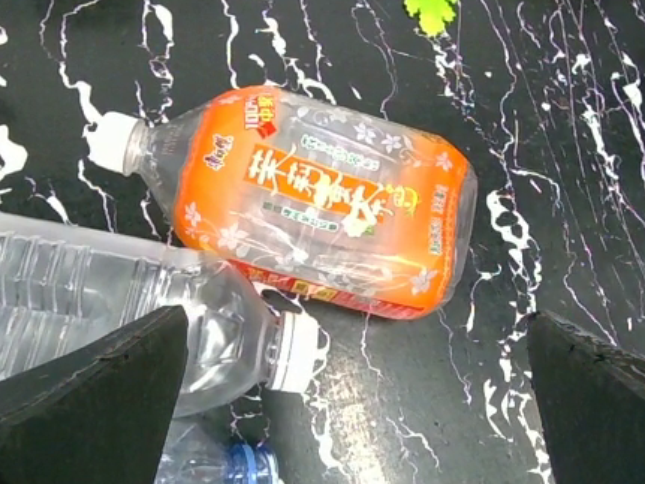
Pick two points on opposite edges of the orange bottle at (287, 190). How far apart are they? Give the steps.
Real size: about 20.7 cm
Opposite edges: (91, 132), (467, 244)
Size in pixels = sqrt((467 - 91)^2 + (244 - 132)^2) = 392 px
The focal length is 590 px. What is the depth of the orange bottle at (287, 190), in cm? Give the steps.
Depth = focal length * real size / size in pixels = 590 * 20.7 / 392 = 31.2 cm
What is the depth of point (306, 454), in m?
0.331
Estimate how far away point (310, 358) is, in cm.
28.9
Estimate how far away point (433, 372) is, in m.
0.359
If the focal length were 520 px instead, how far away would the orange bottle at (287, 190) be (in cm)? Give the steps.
Depth = focal length * real size / size in pixels = 520 * 20.7 / 392 = 27.5 cm
